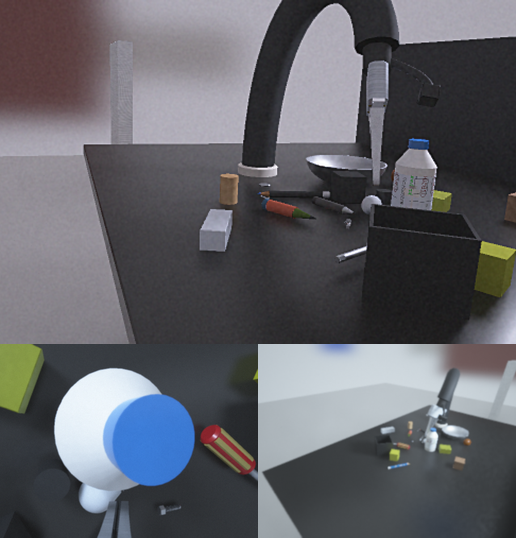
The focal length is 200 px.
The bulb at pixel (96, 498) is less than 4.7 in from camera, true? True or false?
False

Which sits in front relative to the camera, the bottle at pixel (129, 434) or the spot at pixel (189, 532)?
The bottle at pixel (129, 434)

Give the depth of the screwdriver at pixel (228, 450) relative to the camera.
About 8.5 in

